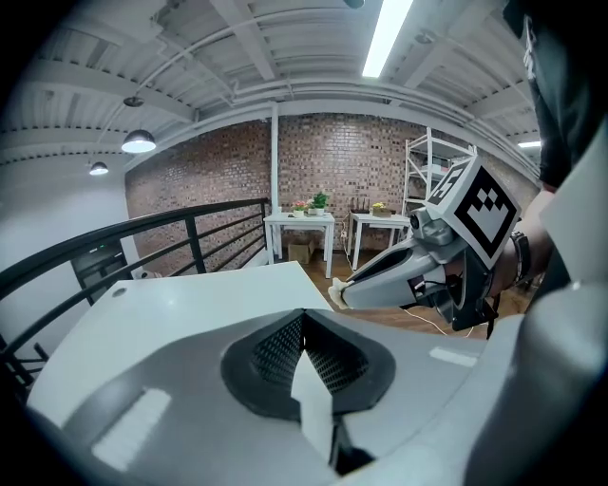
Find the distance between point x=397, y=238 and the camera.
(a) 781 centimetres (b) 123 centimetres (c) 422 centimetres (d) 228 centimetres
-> (d)
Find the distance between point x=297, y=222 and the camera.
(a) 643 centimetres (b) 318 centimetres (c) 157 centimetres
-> (c)
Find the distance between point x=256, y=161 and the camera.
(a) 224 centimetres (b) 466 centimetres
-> (a)
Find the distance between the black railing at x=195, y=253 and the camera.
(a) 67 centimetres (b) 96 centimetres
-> (b)
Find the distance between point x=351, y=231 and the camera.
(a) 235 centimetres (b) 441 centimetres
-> (a)
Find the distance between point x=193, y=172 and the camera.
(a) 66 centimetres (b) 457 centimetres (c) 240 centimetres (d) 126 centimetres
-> (c)
